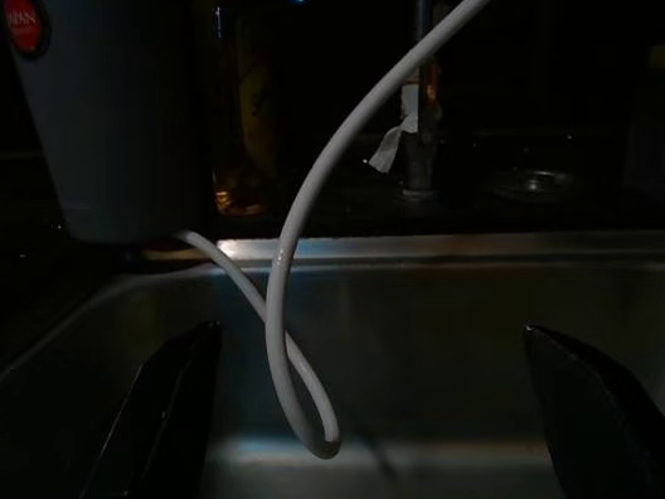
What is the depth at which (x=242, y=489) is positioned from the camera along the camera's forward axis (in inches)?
17.16

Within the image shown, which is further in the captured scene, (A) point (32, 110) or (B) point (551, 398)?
(A) point (32, 110)

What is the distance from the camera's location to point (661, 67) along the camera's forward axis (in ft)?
1.326

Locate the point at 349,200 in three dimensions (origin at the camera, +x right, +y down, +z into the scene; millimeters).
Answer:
(14, -44, 458)

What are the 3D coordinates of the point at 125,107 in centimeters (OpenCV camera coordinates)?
(-15.1, -10.3, 36.9)

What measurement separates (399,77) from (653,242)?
9.66 inches

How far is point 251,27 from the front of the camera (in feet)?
1.349

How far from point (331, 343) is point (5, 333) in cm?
23.5

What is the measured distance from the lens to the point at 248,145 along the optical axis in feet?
1.434

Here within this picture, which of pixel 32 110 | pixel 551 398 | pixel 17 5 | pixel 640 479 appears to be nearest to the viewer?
pixel 640 479

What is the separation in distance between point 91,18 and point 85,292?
0.641ft

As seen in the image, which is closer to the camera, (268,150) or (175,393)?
(175,393)

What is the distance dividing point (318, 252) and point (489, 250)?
13.8 cm

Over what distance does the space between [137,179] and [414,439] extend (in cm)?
32.4

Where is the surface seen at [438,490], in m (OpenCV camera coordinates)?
(0.090, 0.206, 0.427)

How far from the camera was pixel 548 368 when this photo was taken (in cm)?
9.7

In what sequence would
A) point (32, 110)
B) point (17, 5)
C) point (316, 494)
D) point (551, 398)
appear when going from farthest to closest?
point (316, 494) → point (32, 110) → point (17, 5) → point (551, 398)

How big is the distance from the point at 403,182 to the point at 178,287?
21.4cm

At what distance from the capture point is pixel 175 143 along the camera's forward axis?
1.311 ft

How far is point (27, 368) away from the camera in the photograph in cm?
31.7

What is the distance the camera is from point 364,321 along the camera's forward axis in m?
0.420

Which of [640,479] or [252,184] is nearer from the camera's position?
[640,479]

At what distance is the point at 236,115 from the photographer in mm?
424
